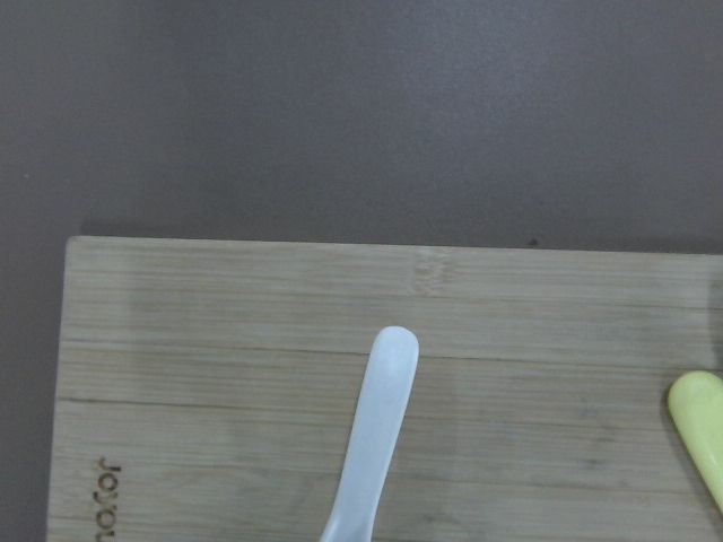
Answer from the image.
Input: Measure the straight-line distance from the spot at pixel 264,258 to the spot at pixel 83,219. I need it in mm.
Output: 82 mm
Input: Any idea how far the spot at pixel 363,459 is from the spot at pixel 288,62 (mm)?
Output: 162 mm
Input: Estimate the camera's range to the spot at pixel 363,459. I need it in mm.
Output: 190 mm
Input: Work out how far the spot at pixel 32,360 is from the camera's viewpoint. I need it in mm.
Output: 215 mm
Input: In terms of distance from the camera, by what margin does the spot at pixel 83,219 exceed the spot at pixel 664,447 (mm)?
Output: 31 mm
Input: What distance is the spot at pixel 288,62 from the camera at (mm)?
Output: 220 mm
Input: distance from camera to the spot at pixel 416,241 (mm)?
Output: 213 mm
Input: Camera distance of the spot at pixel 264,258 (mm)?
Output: 206 mm
